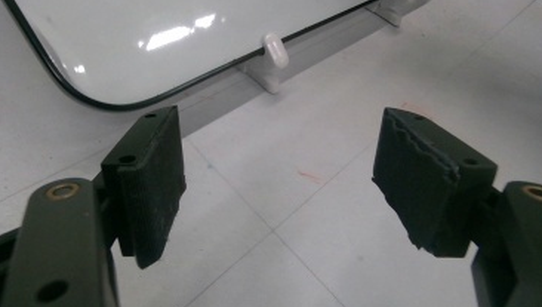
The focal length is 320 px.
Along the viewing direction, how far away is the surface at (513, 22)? 37.5 cm.
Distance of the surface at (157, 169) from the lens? 8.6 cm.
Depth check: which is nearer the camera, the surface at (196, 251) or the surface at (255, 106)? The surface at (196, 251).
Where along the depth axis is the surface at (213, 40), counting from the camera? 17.9 cm.
